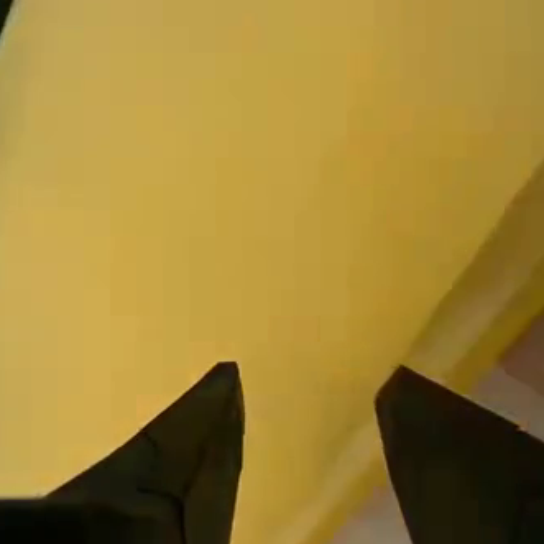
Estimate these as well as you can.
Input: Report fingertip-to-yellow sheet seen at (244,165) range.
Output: 70 millimetres.
